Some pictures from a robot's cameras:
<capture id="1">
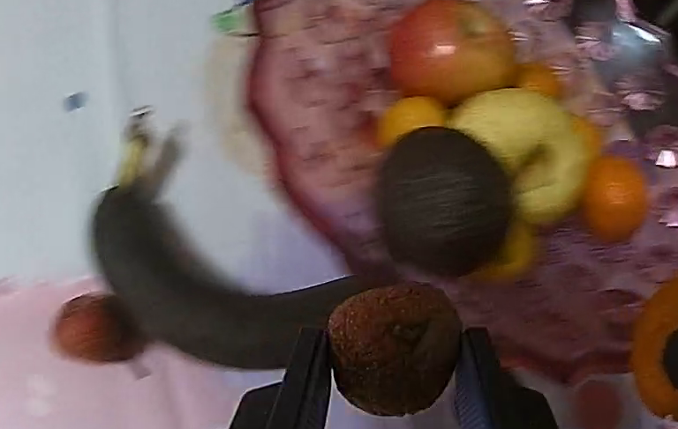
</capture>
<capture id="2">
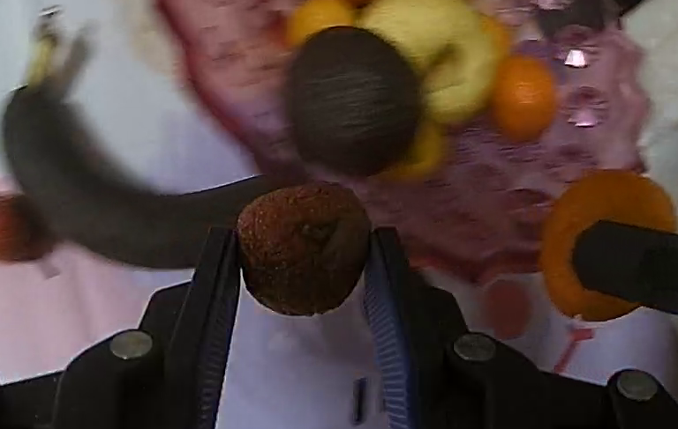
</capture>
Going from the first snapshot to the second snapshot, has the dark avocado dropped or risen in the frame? Risen.
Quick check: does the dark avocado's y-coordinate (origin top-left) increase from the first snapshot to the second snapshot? No.
